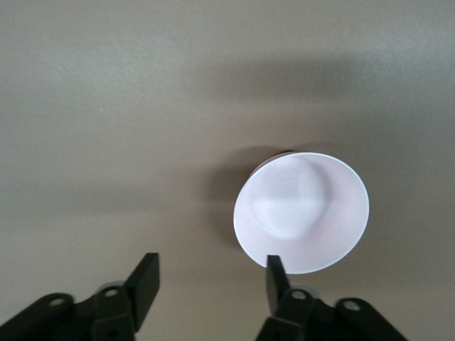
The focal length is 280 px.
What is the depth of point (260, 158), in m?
0.270
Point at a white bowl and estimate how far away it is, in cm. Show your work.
Position in the image: (302, 209)
Edges: (301, 153), (301, 273)
Size in pixels = 273 - 153 = 120 px
Actual size: about 11.6 cm
Distance from the camera = focal length * actual size / size in pixels = 280 * 11.6 / 120 = 27.1 cm
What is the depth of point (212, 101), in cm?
25.1
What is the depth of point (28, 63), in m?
0.237
